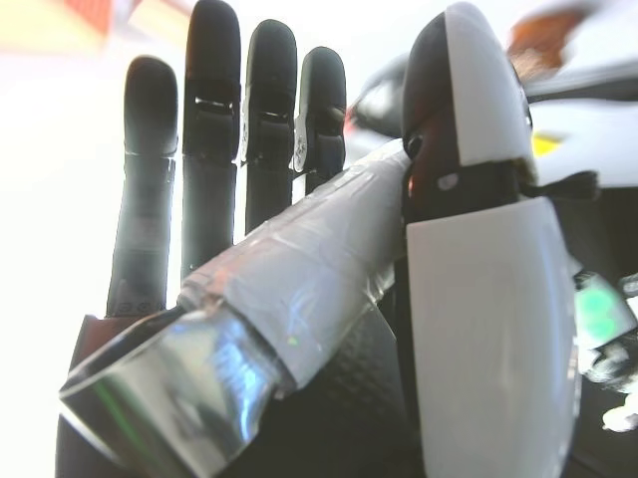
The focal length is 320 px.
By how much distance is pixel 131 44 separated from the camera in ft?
0.94

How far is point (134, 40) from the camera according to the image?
28.2 cm

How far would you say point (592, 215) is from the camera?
567 mm

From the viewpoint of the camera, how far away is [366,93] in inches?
13.80

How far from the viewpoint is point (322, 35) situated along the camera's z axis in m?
0.27
